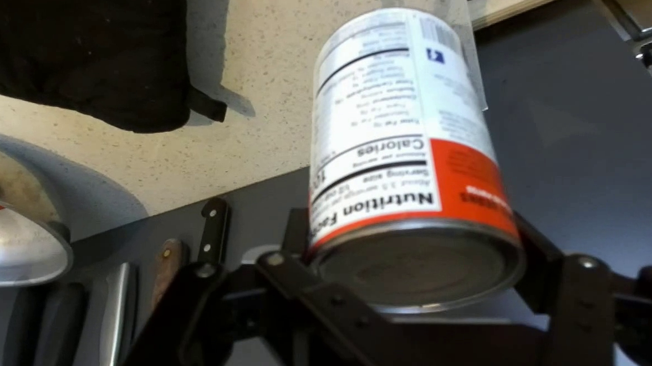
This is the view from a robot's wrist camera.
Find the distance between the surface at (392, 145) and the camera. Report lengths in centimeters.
13 centimeters
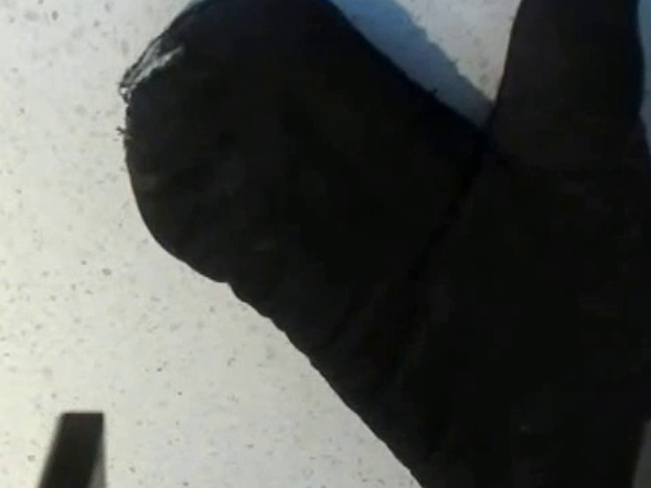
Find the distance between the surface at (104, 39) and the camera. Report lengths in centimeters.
34 centimeters
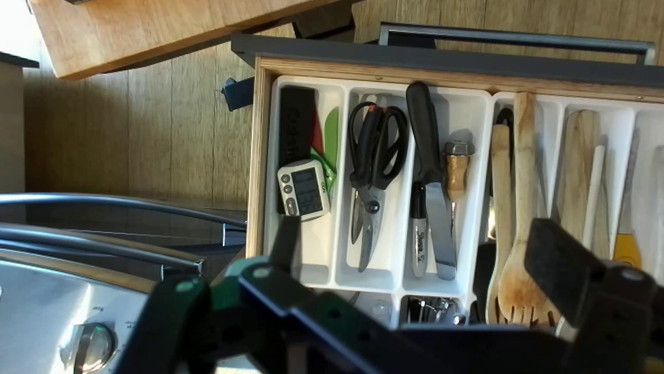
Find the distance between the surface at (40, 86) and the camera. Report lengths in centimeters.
141 centimeters
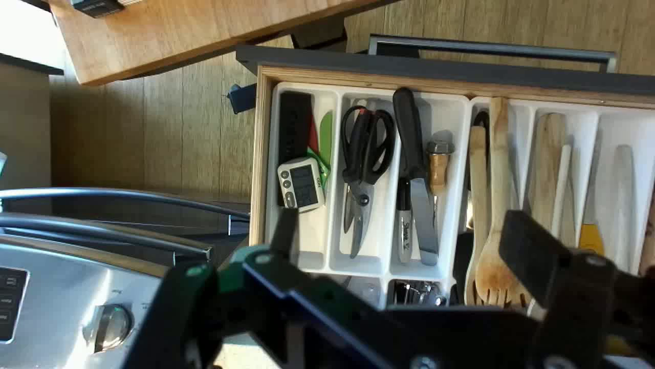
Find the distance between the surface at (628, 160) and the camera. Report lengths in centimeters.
57 centimeters
